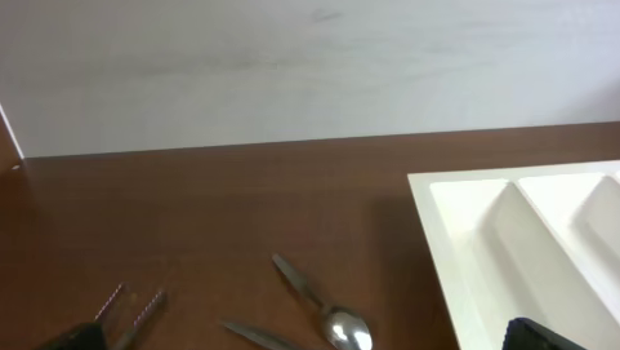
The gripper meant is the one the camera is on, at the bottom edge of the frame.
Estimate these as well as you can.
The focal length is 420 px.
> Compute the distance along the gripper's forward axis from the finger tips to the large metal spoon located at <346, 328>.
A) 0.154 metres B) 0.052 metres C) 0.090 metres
A) 0.154 metres
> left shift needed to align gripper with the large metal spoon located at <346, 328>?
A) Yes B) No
B) No
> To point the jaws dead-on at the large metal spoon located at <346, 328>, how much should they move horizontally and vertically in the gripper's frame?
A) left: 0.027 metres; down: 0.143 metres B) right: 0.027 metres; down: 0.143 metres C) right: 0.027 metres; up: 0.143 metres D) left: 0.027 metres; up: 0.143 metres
B) right: 0.027 metres; down: 0.143 metres
